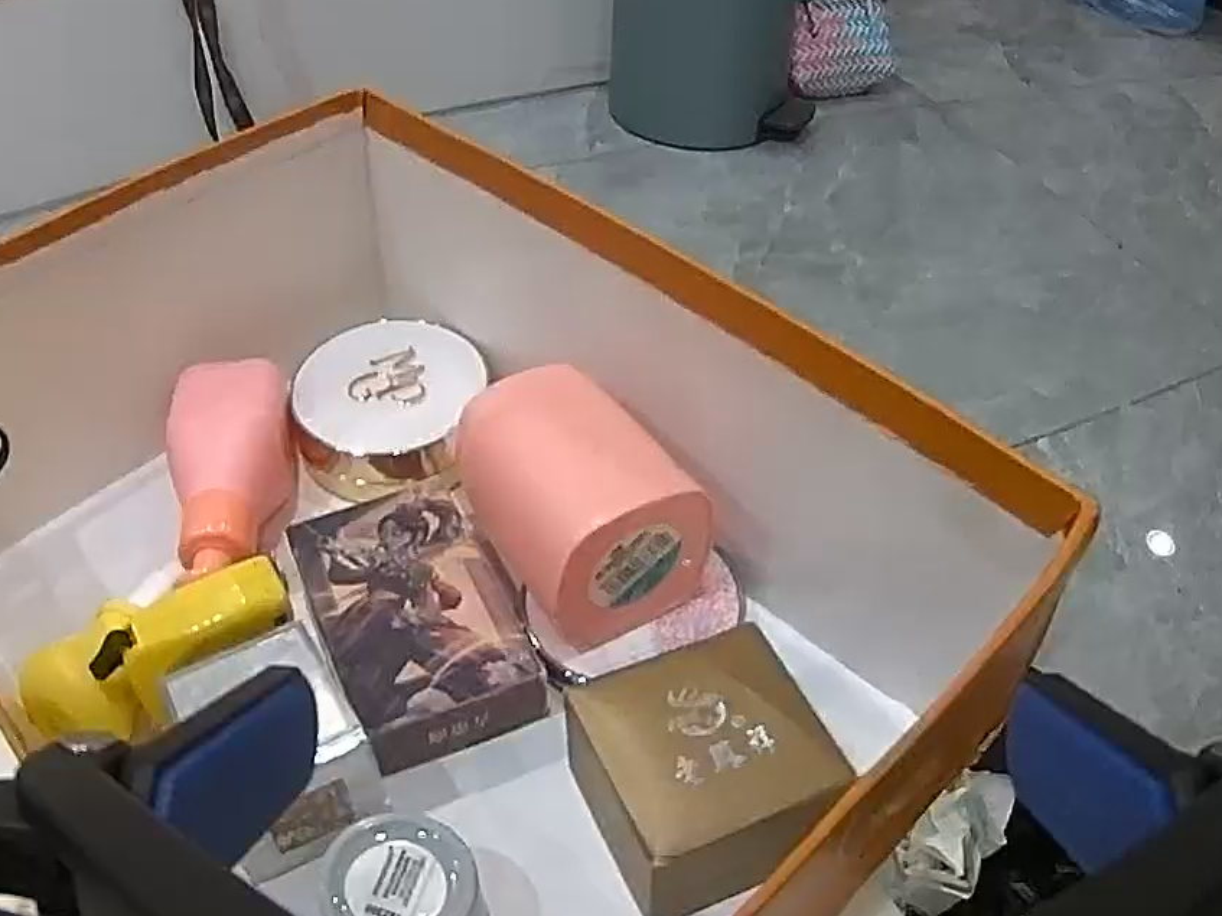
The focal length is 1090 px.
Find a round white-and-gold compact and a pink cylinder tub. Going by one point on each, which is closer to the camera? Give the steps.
Round white-and-gold compact: pixel (390, 400), depth ≈ 37.0 cm
Pink cylinder tub: pixel (582, 508), depth ≈ 29.0 cm
Compare the depths: 29.0 < 37.0
Answer: pink cylinder tub
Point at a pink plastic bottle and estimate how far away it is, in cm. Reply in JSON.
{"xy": [231, 450], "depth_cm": 33.2}
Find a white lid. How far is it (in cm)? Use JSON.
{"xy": [404, 895], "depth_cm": 23.7}
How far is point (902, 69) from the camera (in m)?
1.64
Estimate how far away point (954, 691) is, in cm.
20.5
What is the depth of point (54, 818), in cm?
7.3
